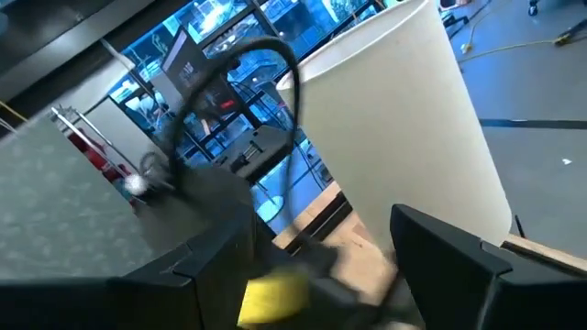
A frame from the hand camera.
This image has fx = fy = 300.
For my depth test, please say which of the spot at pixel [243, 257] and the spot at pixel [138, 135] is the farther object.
the spot at pixel [138, 135]
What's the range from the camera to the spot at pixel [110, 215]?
204 cm
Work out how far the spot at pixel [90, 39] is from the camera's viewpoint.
300 cm
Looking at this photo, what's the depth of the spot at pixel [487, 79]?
262 cm
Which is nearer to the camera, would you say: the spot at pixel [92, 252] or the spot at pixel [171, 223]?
the spot at pixel [171, 223]
